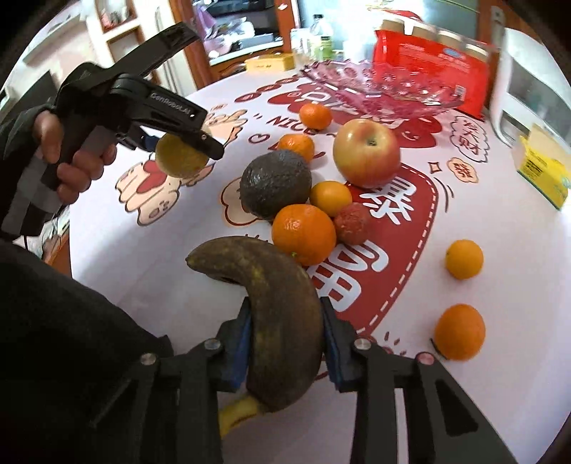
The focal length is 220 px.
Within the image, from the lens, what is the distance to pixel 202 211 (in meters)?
0.214

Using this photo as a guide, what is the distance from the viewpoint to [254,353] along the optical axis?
0.087 meters

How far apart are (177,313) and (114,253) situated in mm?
137

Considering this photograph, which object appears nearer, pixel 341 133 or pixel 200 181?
pixel 341 133

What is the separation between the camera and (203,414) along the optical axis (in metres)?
0.045

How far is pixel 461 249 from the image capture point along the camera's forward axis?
12.7 centimetres

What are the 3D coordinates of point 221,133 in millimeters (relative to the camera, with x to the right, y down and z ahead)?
(-105, -181, 308)

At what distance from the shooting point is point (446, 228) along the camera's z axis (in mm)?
166

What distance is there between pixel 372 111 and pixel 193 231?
28.1 cm

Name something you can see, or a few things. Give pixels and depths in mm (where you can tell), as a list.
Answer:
- white appliance (518, 89)
- red-yellow apple (368, 154): 165 mm
- yellow carton (546, 171)
- red box (432, 68)
- round table (500, 268)
- dark avocado (275, 186): 154 mm

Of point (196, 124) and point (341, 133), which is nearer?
point (196, 124)

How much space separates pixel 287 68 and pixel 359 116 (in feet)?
1.405

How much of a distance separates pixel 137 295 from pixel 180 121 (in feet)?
0.524

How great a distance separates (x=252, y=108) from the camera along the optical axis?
0.349m

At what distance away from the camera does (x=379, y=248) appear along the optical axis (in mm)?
166

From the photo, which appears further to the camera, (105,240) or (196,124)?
(105,240)

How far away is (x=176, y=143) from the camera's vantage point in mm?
168

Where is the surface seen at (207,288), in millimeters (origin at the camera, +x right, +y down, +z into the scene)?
(-64, 35, 168)
